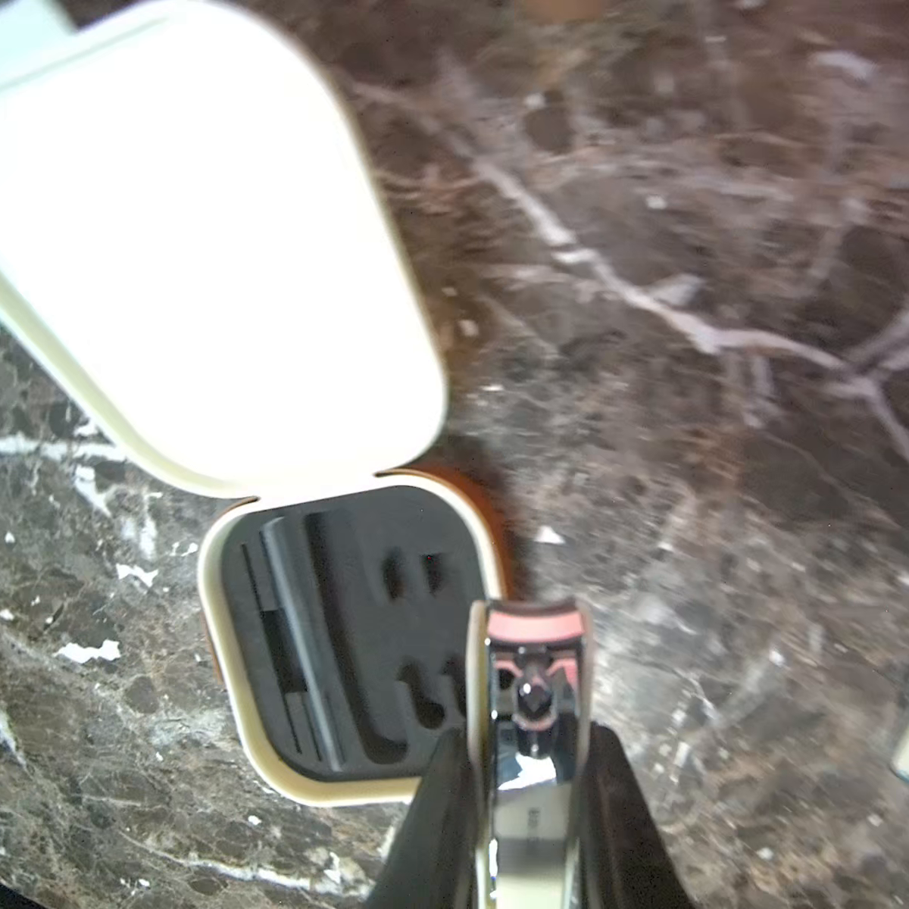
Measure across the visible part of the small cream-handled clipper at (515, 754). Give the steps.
Physical span ≈ 1.8 cm
Edges: (471, 754), (586, 754)
Span in pixels = 586 - 471 = 115 px
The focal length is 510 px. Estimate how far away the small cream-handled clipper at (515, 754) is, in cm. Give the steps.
Distance = focal length · physical span / span in pixels = 510 · 1.8 / 115 = 8.0 cm
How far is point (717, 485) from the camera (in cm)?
16.3
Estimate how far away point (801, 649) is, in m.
0.167
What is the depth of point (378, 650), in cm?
18.0
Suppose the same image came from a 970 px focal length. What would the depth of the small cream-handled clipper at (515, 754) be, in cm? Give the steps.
Distance = focal length · physical span / span in pixels = 970 · 1.8 / 115 = 15.2 cm
